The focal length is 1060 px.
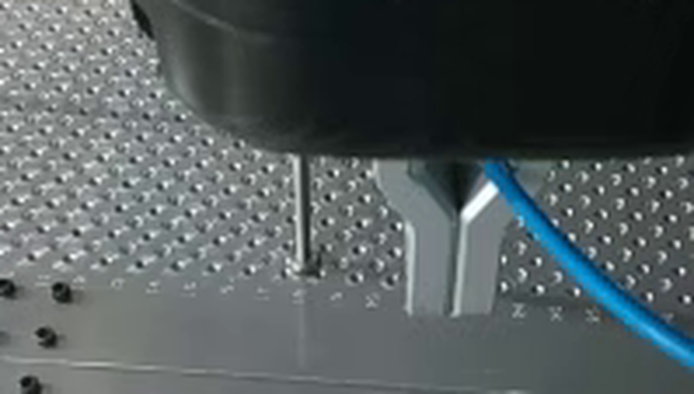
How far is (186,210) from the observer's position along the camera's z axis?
619 millimetres

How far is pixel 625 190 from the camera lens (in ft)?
2.073

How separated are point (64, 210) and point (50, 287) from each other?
0.057 metres

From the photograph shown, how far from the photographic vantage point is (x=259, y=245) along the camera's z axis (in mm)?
600

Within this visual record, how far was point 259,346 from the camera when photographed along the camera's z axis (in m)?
0.552

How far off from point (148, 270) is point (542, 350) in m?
0.219

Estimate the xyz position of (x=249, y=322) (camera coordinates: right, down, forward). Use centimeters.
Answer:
(-5.2, 6.7, 56.4)

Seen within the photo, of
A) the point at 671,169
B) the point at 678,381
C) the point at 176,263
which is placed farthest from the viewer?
the point at 671,169

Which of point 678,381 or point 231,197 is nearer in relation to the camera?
point 678,381

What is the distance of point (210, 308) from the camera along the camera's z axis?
57.0 centimetres

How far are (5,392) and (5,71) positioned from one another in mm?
251

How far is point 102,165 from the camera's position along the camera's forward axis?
2.109 ft

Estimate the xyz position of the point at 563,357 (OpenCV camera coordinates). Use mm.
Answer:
(113, 84, 550)

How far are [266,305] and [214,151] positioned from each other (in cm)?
12.4

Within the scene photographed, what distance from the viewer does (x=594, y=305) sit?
57.3cm

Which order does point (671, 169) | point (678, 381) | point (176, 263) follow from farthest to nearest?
1. point (671, 169)
2. point (176, 263)
3. point (678, 381)

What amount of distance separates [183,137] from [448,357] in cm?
22.5

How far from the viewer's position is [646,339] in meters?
0.557

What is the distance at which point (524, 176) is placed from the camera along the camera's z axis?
25.33 inches

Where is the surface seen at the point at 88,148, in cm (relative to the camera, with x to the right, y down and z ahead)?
(-15.8, -3.0, 65.2)

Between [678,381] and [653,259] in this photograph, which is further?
[653,259]

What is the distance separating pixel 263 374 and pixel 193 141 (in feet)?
0.590
